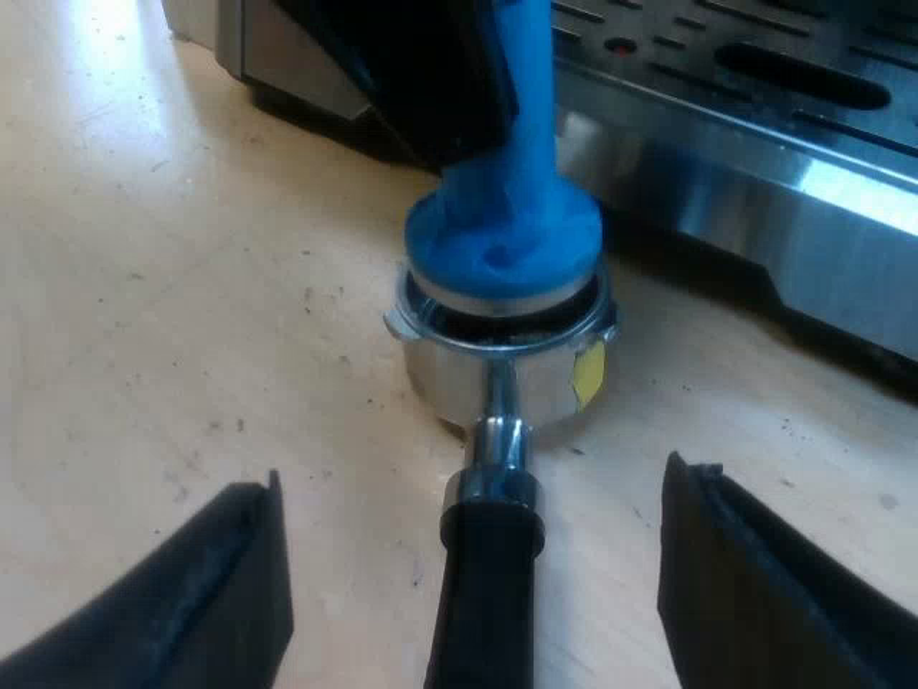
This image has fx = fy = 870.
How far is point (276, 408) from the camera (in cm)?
25.8
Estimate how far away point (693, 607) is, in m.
0.108
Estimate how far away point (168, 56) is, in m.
0.392
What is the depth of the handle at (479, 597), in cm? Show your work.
Actual size ≈ 2.0 cm
Endpoints: (440, 594), (532, 601)
Apparent size = √((532 - 440)² + (601 - 594)²) = 92 px
Depth = focal length · actual size / apparent size = 870 · 2.0 / 92 = 18.9 cm
